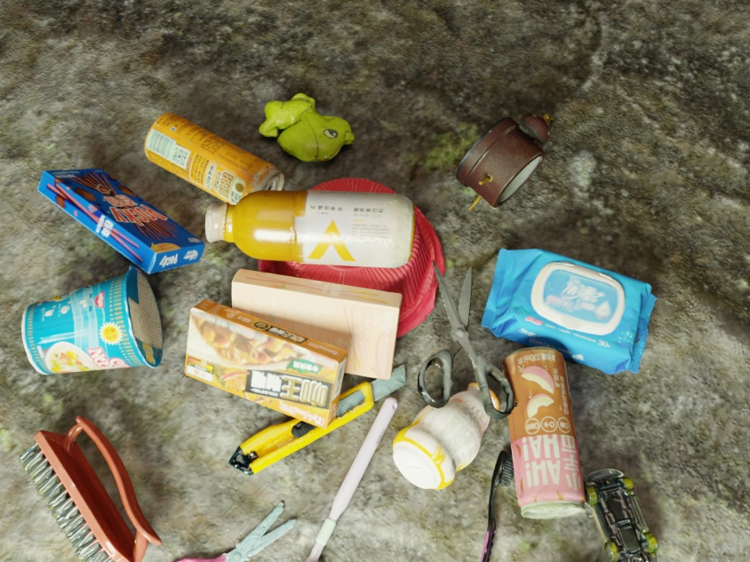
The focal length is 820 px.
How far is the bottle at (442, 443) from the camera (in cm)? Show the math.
Edge pixels: (396, 466), (477, 387)
Real size ≈ 10.3 cm
Size in the image = √((477 - 396)² + (466 - 387)²) = 113 px
Depth = focal length × real size / size in the image = 820 × 10.3 / 113 = 74.7 cm
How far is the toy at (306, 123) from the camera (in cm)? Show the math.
Edge pixels: (266, 103), (339, 151)
Real size ≈ 9.5 cm
Size in the image = √((339 - 266)² + (151 - 103)²) = 87 px
Depth = focal length × real size / size in the image = 820 × 9.5 / 87 = 89.5 cm
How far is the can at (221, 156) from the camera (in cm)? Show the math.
Edge pixels: (153, 123), (281, 190)
Real size ≈ 15.3 cm
Size in the image = √((281 - 153)² + (190 - 123)²) = 144 px
Depth = focal length × real size / size in the image = 820 × 15.3 / 144 = 87.1 cm
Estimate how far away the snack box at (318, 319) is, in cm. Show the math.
Edge pixels: (230, 305), (397, 332)
Real size ≈ 15.9 cm
Size in the image = √((397 - 230)² + (332 - 305)²) = 169 px
Depth = focal length × real size / size in the image = 820 × 15.9 / 169 = 77.1 cm
